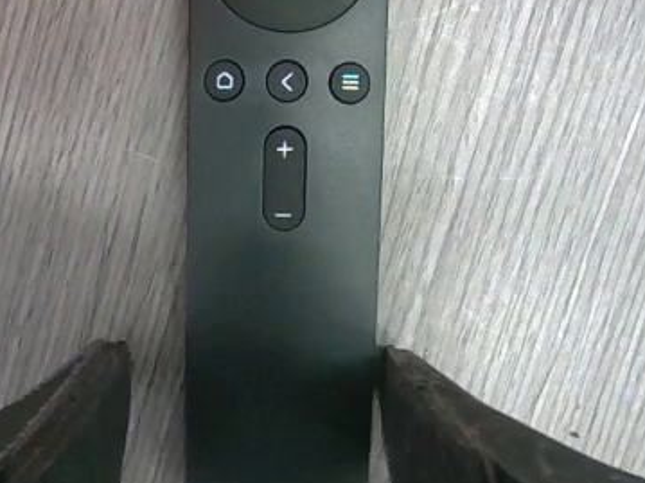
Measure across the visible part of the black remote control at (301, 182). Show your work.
Actual size ≈ 3.7 cm
Opposite edges: (189, 180), (380, 184)
Size in the image = sqrt((380 - 189)^2 + (184 - 180)^2) = 191 px
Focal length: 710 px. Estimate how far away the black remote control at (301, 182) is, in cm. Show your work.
Distance = focal length * actual size / size in the image = 710 * 3.7 / 191 = 13.8 cm
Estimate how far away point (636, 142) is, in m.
0.15
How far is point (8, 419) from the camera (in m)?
0.10
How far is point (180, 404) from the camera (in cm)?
15.3
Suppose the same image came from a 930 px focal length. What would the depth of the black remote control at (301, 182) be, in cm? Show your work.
Distance = focal length * actual size / size in the image = 930 * 3.7 / 191 = 18.0 cm
